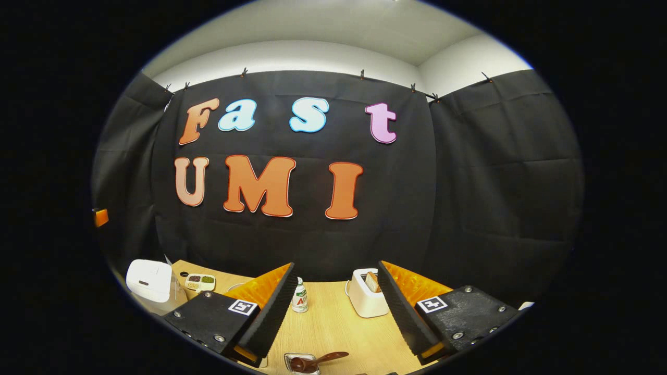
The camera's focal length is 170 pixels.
Distance (the small bottle at (x=299, y=295), the spot at (x=362, y=301)) ... 22 centimetres
depth at the small bottle at (x=299, y=295) ... 46 centimetres
the toaster at (x=365, y=299) ↔ the spot at (x=470, y=203) distance ... 71 centimetres
